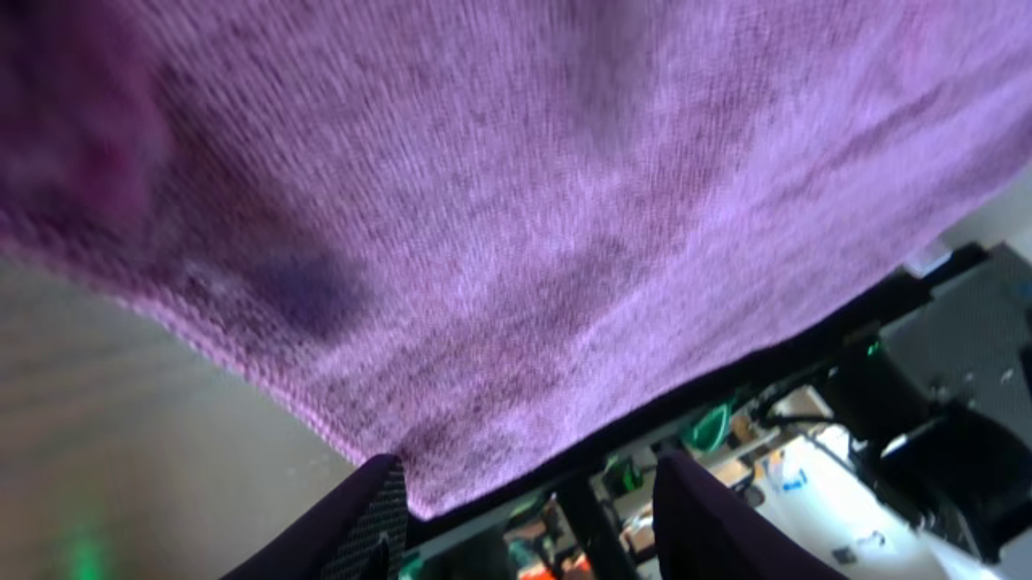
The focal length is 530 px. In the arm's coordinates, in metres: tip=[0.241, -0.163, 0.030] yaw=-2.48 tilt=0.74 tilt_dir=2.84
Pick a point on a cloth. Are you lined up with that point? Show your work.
Cloth: pixel (474, 211)
Going straight down, the gripper lands at: (437, 317)
Error right in the picture ≈ 0.012 m
Error up in the picture ≈ 0.024 m
Picture right, in the arm's axes = (cos(yaw), sin(yaw)) = (cos(-2.48), sin(-2.48)) = (-0.789, -0.614)
Picture up, in the arm's axes = (-sin(yaw), cos(yaw)) = (0.614, -0.789)
Move = error right × picture right + error up × picture up = 0.012 × (-0.789, -0.614) + 0.024 × (0.614, -0.789) = (0.005, -0.026) m
New position = tip + move = (0.241, -0.163) + (0.005, -0.026) = (0.246, -0.189) m
Distance to move = √(0.005² + (-0.026)²) = 0.026 m
Lined up (within 0.02 m)? 0.026 ≥ 0.02, so no
